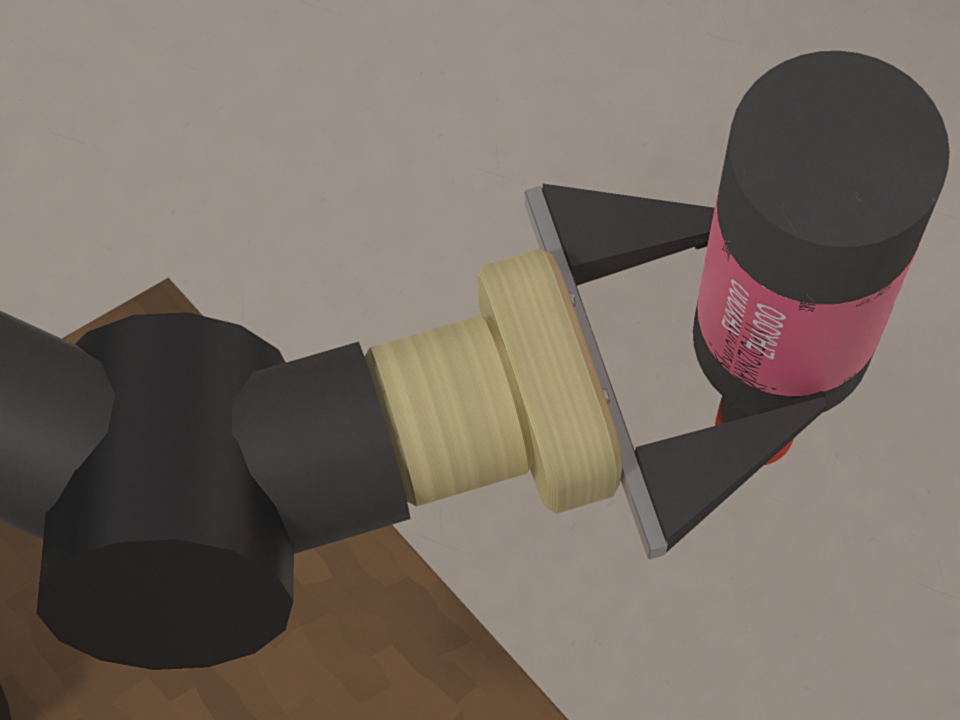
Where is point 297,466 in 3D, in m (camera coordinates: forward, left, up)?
(0.642, 0.055, -0.032)

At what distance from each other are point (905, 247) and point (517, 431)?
137 millimetres

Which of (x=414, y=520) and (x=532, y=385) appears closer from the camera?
(x=532, y=385)

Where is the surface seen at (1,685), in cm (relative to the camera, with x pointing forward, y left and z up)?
(89.5, 20.2, -13.7)

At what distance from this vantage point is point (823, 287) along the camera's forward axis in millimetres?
594

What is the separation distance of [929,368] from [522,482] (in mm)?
432

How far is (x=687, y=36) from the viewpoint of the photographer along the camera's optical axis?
241.4 centimetres

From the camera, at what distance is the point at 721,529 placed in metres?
2.013

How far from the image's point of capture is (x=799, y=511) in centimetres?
202.4

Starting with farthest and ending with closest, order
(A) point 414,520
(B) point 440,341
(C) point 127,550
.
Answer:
1. (A) point 414,520
2. (B) point 440,341
3. (C) point 127,550

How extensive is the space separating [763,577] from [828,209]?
4.723 feet

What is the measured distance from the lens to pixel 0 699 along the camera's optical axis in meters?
0.879

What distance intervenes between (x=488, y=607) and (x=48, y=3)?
3.128 feet

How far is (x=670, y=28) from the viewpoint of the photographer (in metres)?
2.422

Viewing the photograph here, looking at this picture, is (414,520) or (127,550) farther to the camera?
(414,520)

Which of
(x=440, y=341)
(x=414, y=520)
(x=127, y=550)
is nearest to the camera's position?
(x=127, y=550)

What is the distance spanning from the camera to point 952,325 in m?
2.160

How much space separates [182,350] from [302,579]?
1.022 ft

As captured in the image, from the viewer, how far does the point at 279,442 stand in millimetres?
643

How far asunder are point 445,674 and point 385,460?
29.3 centimetres

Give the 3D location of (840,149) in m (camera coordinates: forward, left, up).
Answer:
(0.578, -0.098, 0.057)

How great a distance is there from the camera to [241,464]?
63.9 cm
